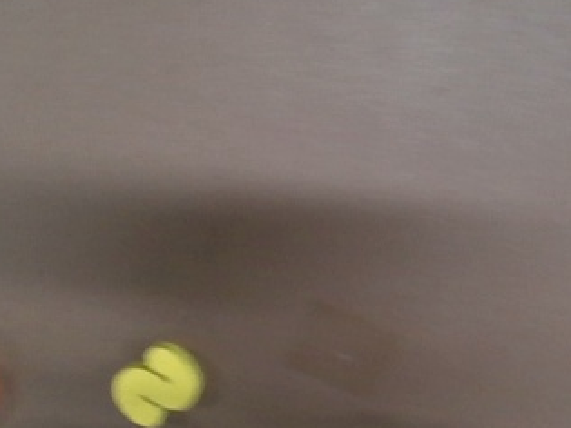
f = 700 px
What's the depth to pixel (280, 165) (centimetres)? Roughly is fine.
Roughly 21 cm from the viewpoint.

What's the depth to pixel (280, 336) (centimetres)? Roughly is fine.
Roughly 21 cm from the viewpoint.

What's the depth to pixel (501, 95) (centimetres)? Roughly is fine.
Roughly 20 cm from the viewpoint.

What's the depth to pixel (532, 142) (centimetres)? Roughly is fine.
Roughly 20 cm from the viewpoint.

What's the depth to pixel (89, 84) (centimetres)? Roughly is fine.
Roughly 21 cm from the viewpoint.

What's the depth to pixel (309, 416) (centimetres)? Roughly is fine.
Roughly 22 cm from the viewpoint.

